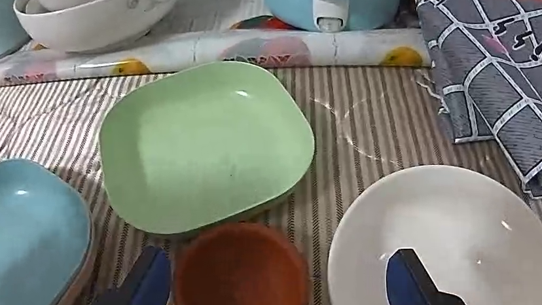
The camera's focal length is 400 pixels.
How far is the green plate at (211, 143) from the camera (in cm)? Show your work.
Physical size ≈ 14.5 cm
Edges: (104, 175), (303, 116)
Size in the image = √((303 - 104)² + (175 - 116)²) = 208 px
Depth = focal length · physical size / size in the image = 400 · 14.5 / 208 = 27.9 cm
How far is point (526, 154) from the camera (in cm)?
22.4
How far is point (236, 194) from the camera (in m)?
0.271
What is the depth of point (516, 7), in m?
0.293
